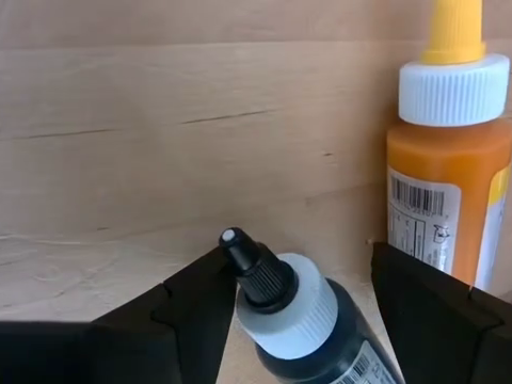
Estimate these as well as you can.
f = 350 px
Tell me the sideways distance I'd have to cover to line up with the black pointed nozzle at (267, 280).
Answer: Left 1.1 cm
